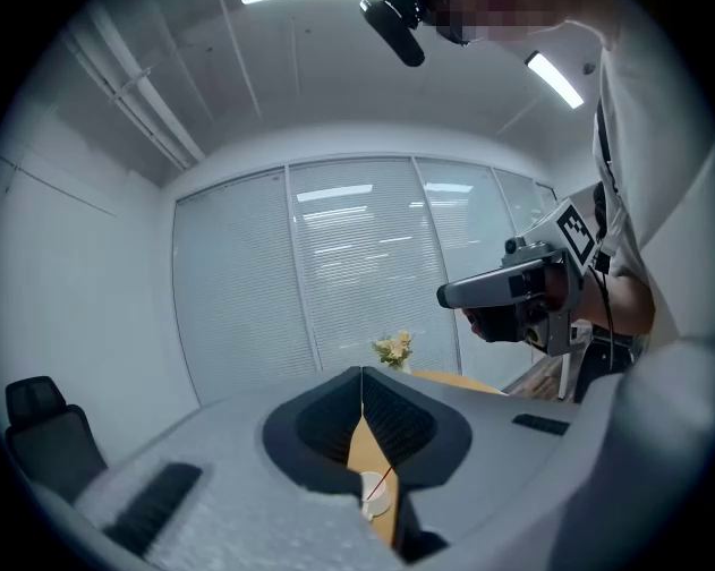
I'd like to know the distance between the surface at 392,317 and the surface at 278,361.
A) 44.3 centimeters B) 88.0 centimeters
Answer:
B
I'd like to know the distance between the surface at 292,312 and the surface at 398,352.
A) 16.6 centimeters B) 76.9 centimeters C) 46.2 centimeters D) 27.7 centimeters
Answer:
B
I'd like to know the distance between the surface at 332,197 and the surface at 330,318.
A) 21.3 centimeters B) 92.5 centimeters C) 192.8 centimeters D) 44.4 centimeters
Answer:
B
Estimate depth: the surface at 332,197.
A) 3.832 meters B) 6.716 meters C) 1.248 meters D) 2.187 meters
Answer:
C
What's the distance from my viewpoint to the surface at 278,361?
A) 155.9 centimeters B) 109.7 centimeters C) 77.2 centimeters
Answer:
B
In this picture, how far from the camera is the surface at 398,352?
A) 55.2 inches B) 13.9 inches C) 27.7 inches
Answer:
C
